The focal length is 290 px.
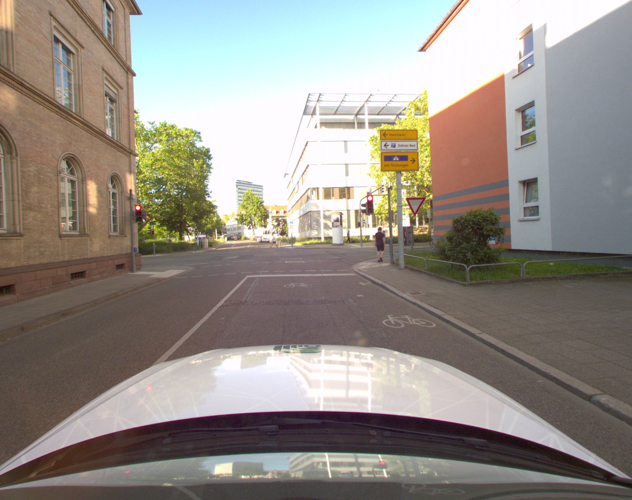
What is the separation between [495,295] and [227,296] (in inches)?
246

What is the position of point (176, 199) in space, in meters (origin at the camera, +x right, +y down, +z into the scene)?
(-18.35, -6.52, 36.27)

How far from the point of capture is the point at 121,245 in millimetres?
12726

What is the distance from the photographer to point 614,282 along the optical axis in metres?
7.33

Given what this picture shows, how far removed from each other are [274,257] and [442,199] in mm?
10894

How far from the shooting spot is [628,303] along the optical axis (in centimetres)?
563

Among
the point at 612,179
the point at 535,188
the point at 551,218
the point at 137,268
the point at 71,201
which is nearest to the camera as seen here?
the point at 612,179

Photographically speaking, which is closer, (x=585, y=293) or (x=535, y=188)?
(x=585, y=293)

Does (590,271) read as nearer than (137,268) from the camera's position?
Yes

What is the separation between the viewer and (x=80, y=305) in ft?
22.3

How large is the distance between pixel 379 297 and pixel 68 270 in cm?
992

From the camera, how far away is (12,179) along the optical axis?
276 inches

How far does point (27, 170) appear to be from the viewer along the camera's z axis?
7442 millimetres

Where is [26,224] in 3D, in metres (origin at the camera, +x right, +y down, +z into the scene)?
(-8.06, -0.68, 7.41)

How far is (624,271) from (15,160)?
16242 millimetres

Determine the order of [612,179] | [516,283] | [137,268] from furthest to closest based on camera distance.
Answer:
[137,268]
[612,179]
[516,283]

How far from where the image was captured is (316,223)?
1860 inches

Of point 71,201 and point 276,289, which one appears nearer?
point 276,289

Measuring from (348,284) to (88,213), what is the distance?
32.7 ft

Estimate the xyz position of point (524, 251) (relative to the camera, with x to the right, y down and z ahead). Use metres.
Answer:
(8.14, 0.01, 12.16)

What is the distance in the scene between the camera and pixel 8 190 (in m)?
7.01

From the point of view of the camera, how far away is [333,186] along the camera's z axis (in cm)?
4733

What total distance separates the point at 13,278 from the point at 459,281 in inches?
462
